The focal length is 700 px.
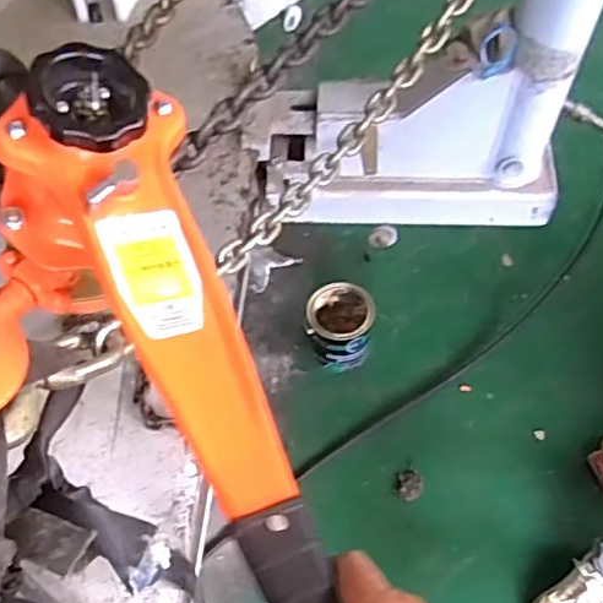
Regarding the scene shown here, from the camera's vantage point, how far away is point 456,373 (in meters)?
1.699

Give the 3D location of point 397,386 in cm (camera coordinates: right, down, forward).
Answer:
(22.9, 21.0, 167.0)

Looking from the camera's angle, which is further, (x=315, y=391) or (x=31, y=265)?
(x=315, y=391)

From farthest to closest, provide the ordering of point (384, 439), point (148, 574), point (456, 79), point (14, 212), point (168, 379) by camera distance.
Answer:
point (384, 439), point (456, 79), point (148, 574), point (14, 212), point (168, 379)

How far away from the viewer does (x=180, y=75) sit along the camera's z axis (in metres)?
1.593

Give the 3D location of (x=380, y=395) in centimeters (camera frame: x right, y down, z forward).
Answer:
(18.6, 22.8, 165.1)

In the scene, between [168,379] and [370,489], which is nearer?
[168,379]

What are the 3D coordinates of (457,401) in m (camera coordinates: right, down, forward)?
(0.371, 0.244, 1.662)

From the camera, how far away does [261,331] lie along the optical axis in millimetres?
1823

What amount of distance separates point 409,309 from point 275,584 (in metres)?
1.654

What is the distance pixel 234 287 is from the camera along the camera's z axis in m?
1.348

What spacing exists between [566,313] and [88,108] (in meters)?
1.564

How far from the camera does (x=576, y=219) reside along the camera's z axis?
1.838 m

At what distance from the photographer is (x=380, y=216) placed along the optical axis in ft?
5.351

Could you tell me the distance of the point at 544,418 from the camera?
1675 millimetres

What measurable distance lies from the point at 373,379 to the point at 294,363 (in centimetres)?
22.1

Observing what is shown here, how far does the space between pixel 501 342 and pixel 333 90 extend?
709 mm

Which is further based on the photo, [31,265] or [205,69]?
[205,69]

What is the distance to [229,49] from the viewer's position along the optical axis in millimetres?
1654

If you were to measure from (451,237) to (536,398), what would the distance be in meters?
0.510

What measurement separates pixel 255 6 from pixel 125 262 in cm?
166.4

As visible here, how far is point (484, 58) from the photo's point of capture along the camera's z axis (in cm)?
137.1

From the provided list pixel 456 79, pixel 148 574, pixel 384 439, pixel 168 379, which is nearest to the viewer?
pixel 168 379
